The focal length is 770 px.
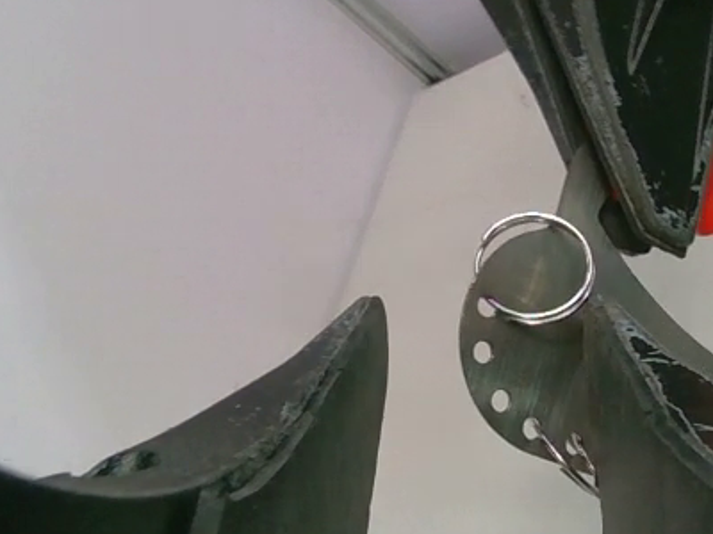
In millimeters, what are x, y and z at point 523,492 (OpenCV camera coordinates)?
(127, 170, 576)

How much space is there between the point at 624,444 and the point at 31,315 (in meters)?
0.723

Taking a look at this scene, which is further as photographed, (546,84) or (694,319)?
(694,319)

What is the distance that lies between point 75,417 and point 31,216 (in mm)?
188

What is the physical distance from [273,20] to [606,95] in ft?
2.812

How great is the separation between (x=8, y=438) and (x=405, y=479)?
0.331 metres

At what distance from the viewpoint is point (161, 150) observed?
841mm

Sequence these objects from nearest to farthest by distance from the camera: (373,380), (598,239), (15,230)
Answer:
(373,380)
(598,239)
(15,230)

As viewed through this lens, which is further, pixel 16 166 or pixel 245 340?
pixel 245 340

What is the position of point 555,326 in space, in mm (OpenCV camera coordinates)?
(37, 11, 138)

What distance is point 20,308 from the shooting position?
29.15 inches

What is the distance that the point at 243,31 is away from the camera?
920mm

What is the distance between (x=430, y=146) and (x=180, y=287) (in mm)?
341

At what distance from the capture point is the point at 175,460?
7.8cm

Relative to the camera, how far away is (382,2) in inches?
39.81

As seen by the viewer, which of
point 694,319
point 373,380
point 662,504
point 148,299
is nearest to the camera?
point 662,504

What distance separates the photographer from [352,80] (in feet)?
3.311

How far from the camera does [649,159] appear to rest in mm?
148

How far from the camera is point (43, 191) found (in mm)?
767

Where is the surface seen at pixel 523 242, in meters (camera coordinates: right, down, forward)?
(0.032, -0.004, 0.142)

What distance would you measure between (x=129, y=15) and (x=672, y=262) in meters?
0.613

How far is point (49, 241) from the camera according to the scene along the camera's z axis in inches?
30.05

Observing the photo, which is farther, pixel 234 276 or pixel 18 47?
pixel 234 276
